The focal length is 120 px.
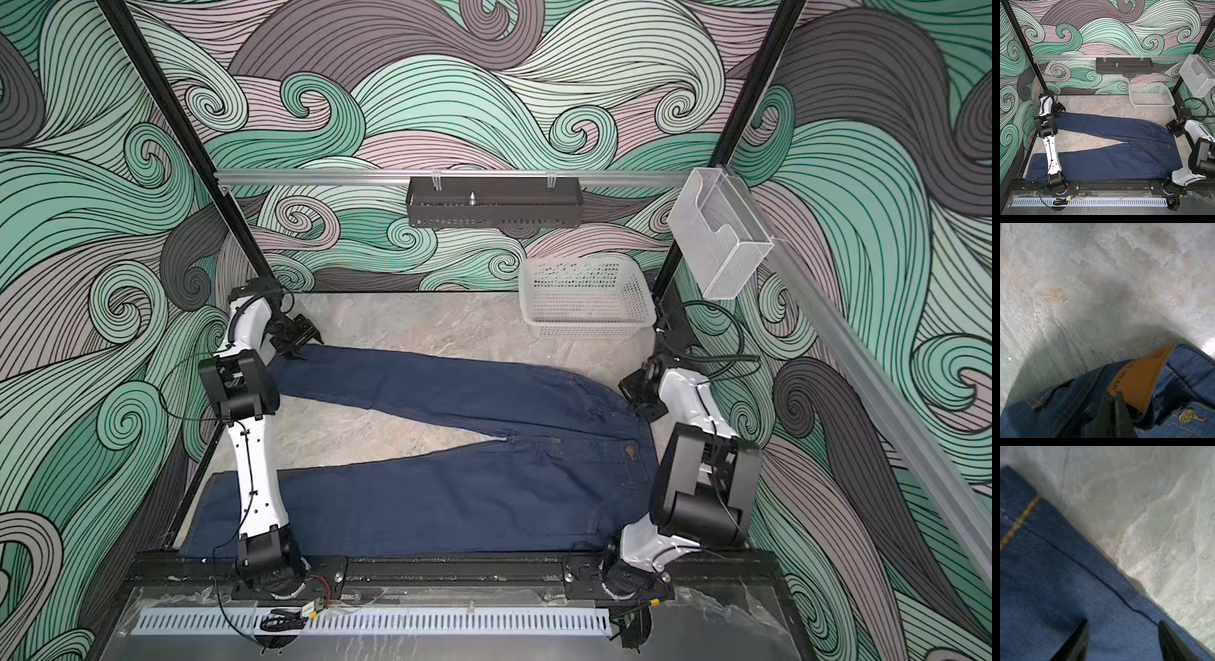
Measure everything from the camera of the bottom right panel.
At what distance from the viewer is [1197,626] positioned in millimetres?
134

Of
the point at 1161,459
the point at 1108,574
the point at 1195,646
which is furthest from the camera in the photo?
the point at 1195,646

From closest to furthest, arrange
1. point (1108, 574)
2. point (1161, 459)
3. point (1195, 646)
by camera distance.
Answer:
point (1161, 459)
point (1108, 574)
point (1195, 646)

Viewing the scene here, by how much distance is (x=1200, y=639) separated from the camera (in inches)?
5.89

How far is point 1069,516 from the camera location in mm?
64

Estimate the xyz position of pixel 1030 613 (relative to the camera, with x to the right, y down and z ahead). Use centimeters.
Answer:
(-4.8, 3.6, 8.4)

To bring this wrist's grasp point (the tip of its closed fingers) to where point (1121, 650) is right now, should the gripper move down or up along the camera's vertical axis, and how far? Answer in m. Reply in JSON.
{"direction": "down", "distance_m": 0.038}

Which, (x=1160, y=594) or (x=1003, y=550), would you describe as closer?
(x=1003, y=550)

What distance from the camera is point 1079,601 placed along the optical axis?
86mm

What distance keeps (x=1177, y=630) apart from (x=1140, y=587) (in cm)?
8.6

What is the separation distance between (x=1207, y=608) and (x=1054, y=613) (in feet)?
0.511

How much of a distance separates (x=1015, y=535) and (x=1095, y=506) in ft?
0.133

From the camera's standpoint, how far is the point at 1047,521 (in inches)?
2.50

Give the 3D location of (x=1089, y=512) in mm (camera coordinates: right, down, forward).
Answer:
(-9, -20, 64)

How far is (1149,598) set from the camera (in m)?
0.098

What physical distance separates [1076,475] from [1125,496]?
25 mm

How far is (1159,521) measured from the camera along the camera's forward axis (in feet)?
0.236

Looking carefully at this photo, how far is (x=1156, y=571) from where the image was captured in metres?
0.087

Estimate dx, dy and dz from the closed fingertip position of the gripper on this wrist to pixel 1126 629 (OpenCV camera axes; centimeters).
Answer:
(0.4, 1.2, 1.3)

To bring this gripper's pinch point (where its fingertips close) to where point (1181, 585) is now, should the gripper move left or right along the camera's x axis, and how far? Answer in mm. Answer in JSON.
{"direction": "right", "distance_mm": 53}

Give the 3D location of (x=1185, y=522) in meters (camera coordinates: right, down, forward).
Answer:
(0.053, -0.019, 0.075)

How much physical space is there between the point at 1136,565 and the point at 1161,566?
2.1 cm

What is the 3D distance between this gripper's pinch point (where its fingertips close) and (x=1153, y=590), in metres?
0.034

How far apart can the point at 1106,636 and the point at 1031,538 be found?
0.302 ft

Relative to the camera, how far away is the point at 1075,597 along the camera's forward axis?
8.4cm

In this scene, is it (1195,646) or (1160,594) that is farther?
(1195,646)

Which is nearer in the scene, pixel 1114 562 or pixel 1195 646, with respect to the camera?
pixel 1114 562
